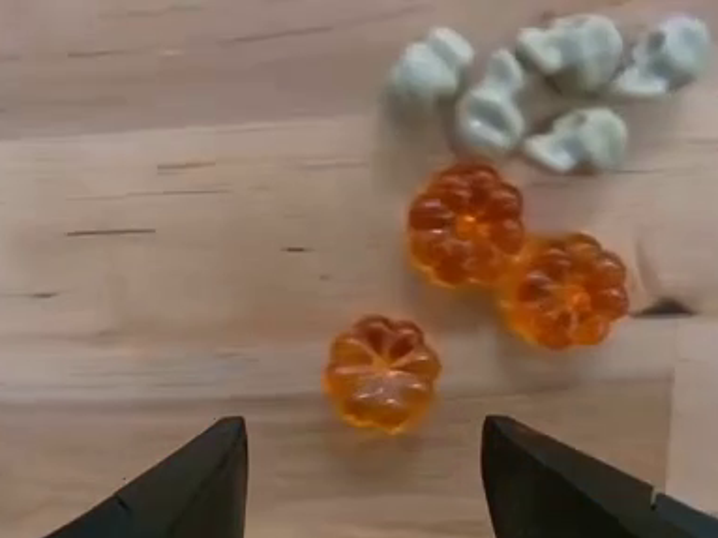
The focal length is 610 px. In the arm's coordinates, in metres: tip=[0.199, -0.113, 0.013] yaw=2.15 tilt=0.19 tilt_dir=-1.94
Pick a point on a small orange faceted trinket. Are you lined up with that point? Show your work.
Small orange faceted trinket: at (383, 366)
Where the gripper would land: (377, 418)
Gap right in the picture ≈ 0.000 m
Gap up in the picture ≈ 0.009 m
Picture right, in the arm's axes = (cos(yaw), sin(yaw)) = (cos(2.15), sin(2.15)) = (-0.547, 0.837)
Picture up, in the arm's axes = (-sin(yaw), cos(yaw)) = (-0.837, -0.547)
Move = gap right × picture right + gap up × picture up = 0.000 × (-0.547, 0.837) + 0.009 × (-0.837, -0.547) = (-0.008, -0.005) m
Target = tip + move = (0.199, -0.113) + (-0.008, -0.005) = (0.191, -0.118) m
Length of the move = √((-0.008)² + (-0.005)²) = 0.009 m
Lined up (within 0.02 m)? 0.009 < 0.02, so yes
